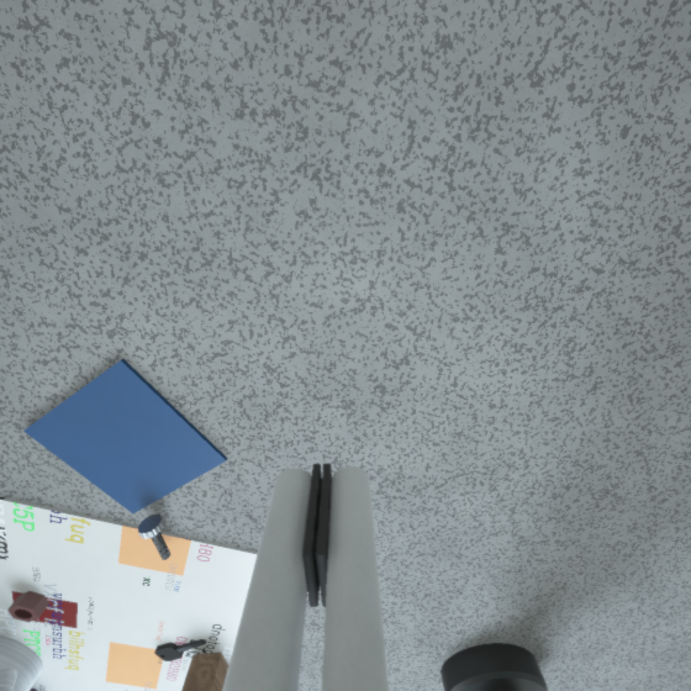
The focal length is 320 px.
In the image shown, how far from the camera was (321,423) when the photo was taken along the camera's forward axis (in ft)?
0.629

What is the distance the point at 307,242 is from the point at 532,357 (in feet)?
0.437

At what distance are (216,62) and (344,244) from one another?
8.3cm

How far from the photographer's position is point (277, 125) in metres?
0.132

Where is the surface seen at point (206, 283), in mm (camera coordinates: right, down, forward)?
(-68, -30, 158)

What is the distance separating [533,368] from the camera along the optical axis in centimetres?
17.8

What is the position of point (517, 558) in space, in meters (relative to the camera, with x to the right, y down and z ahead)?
(0.129, 0.160, 0.243)

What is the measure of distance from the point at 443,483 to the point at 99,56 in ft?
0.886

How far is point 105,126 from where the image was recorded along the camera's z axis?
0.132m

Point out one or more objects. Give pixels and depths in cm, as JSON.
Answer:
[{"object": "key", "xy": [177, 650], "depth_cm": 28.1}, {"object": "nut", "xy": [28, 606], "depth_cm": 24.4}, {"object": "bolt", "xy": [153, 531], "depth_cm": 20.7}, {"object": "tile", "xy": [126, 438], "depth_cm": 19.2}, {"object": "cube", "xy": [206, 673], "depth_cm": 27.5}]

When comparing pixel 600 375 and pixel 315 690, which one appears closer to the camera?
pixel 600 375

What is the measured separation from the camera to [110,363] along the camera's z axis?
0.573 feet

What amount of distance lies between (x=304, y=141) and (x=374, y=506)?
0.708 ft

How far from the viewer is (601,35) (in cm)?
12.1

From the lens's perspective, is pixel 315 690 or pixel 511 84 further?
pixel 315 690

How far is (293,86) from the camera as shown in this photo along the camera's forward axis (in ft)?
0.416

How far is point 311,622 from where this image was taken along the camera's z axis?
10.80 inches

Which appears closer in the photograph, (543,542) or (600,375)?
(600,375)
